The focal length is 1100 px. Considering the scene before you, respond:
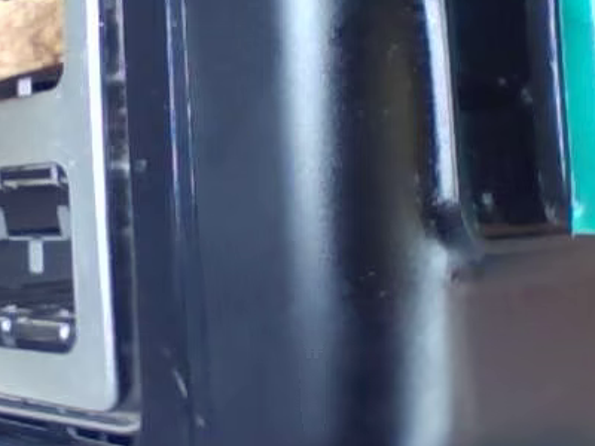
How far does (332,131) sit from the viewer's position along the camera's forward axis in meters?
0.249

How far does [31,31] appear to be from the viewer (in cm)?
31.3

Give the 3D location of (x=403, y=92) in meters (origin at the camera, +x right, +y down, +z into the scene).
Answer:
(0.024, -0.029, 0.251)

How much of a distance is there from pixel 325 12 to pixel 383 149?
0.033 metres

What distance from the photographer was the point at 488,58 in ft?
0.876

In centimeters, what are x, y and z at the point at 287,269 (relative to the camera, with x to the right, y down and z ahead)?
(-0.2, 1.1, 25.5)

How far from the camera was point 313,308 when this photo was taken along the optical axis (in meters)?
0.252

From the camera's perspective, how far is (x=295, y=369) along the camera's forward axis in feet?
0.840

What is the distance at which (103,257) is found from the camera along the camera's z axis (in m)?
0.299

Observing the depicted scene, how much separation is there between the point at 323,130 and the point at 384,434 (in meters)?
0.069

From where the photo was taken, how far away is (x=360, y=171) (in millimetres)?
249

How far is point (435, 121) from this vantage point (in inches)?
10.02

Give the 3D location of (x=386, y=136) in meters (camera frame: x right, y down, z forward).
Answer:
(0.020, -0.019, 0.249)

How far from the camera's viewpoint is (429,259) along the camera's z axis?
0.254 metres
